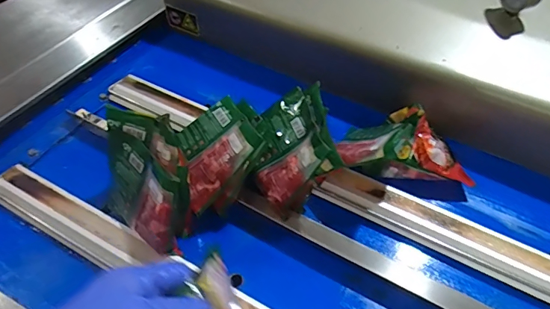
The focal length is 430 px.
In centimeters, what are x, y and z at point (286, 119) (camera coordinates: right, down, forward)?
(1.5, -4.6, 57.2)

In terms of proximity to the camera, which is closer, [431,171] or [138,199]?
[138,199]

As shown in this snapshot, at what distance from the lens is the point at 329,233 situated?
55.3 cm

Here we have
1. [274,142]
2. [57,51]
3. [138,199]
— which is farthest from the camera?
[57,51]

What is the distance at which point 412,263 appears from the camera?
0.533 metres

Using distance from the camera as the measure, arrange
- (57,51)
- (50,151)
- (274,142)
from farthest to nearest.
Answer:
(57,51)
(50,151)
(274,142)

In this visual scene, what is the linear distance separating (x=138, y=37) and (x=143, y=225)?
413 millimetres

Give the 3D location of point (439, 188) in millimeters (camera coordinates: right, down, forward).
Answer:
(226, 47, 591)

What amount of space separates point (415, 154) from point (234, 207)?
0.822 ft

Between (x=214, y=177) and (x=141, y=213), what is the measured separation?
0.095 metres

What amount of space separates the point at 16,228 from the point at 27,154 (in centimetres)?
11.3

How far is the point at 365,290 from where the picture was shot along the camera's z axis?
0.534m

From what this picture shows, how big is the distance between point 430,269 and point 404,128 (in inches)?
6.91

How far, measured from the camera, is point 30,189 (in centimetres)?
57.4

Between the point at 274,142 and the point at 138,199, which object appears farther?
the point at 274,142

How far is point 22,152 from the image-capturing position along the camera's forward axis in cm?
61.0

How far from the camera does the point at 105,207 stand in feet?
1.846

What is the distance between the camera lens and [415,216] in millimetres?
554

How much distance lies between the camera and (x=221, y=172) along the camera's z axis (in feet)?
1.724

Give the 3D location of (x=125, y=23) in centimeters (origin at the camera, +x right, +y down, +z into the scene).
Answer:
(-26.5, -23.3, 76.5)

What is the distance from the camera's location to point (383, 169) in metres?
0.597

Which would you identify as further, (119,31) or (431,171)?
(119,31)

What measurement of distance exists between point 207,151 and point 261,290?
18.3 centimetres
